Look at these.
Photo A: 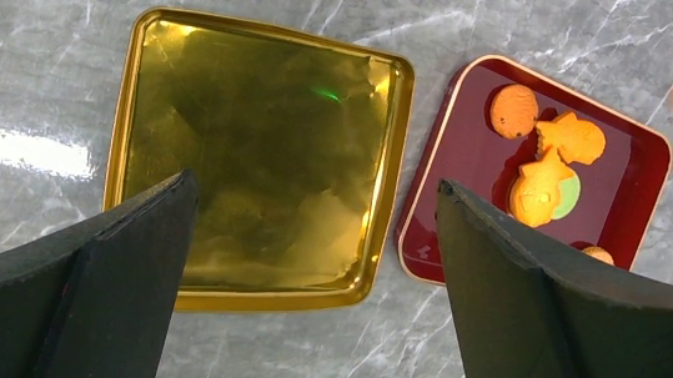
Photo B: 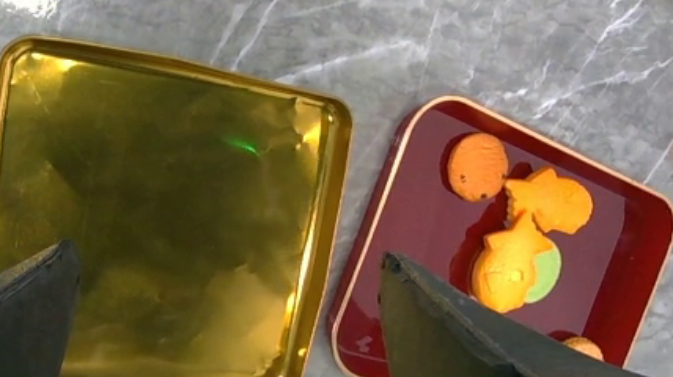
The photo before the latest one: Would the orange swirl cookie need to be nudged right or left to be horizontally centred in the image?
left

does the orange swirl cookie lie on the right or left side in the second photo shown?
right

